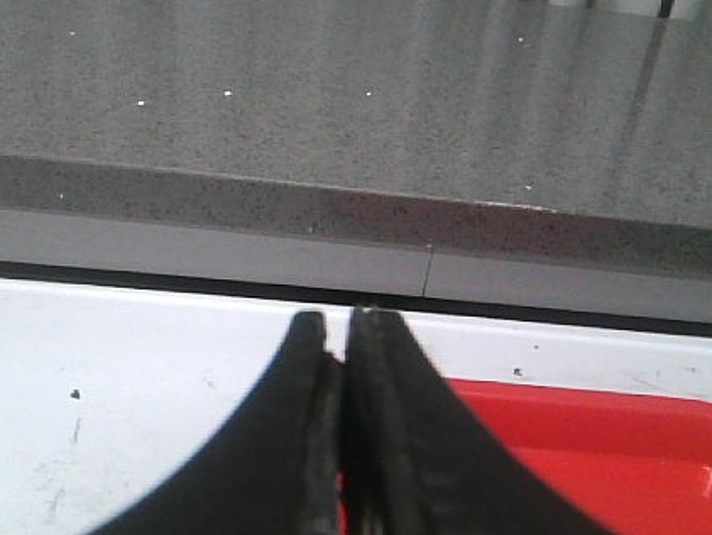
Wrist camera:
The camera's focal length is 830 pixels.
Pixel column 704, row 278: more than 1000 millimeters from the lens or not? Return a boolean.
False
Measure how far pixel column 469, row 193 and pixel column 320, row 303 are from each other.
~13.5 centimeters.
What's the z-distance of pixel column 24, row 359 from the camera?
~51.8 centimeters.
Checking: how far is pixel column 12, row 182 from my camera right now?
~55.1 centimeters.
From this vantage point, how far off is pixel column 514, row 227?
~57.9 centimeters.
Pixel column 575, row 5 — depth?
~115.7 centimeters.
